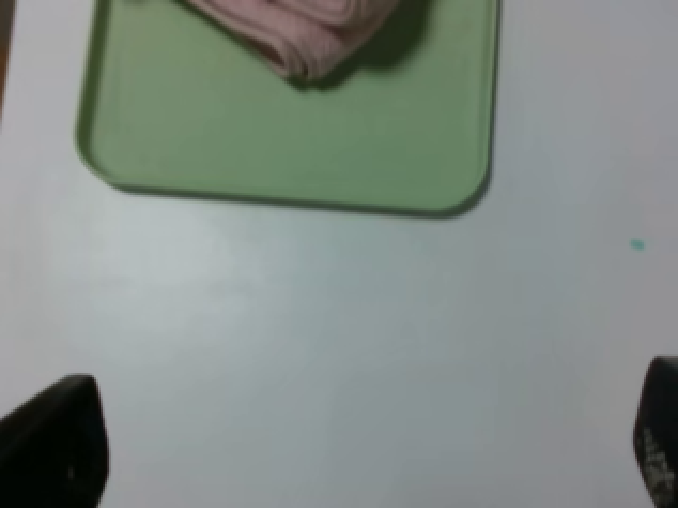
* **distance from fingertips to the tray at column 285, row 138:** 30.1 cm
